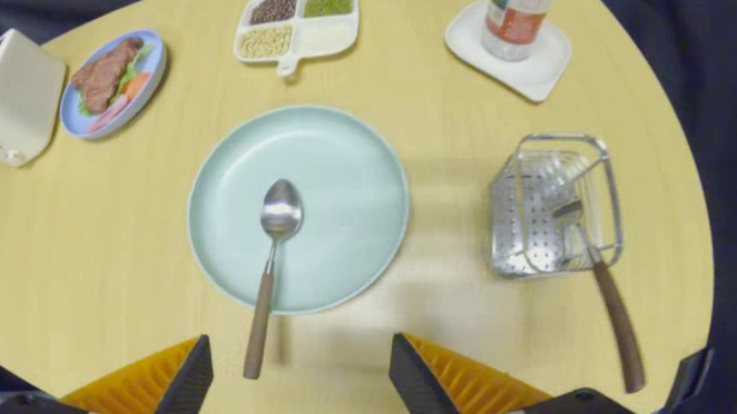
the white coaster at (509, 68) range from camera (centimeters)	34.8
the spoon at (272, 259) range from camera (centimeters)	29.5
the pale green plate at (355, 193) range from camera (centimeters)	32.0
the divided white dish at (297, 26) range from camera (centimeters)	38.1
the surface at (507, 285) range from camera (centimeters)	28.6
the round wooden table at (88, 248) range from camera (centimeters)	33.0
